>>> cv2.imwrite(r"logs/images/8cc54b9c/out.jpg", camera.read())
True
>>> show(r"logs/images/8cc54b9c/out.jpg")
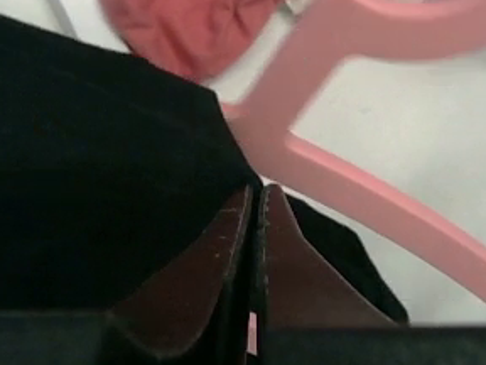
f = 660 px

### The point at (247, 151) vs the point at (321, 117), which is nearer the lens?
the point at (247, 151)

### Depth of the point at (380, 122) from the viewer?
approx. 53 cm

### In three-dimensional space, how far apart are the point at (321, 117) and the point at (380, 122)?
approx. 5 cm

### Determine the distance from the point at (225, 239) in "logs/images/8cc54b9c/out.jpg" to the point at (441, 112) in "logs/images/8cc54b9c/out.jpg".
approx. 47 cm

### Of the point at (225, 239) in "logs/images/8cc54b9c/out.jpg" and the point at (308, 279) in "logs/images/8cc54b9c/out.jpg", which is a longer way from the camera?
the point at (225, 239) in "logs/images/8cc54b9c/out.jpg"

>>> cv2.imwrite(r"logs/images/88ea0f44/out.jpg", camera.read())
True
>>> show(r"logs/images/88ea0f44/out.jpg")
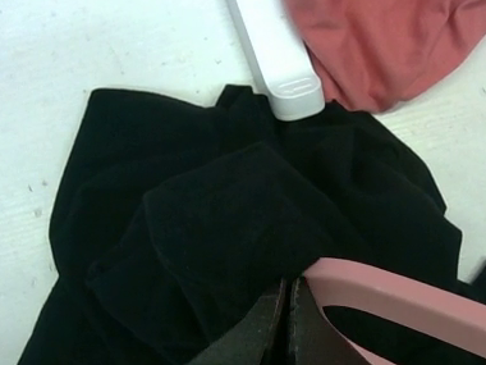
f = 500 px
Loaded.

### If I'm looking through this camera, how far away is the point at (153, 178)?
approx. 26 cm

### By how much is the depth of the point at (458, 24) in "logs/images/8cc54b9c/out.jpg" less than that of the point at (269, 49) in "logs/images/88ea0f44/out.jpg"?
13 cm

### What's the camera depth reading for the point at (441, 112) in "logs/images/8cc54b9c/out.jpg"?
approx. 55 cm

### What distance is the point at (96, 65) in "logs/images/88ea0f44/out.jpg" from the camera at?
approx. 30 cm

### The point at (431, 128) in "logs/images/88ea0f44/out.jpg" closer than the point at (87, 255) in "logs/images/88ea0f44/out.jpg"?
no

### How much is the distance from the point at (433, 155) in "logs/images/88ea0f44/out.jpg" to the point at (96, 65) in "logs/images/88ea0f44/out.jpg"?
approx. 20 cm

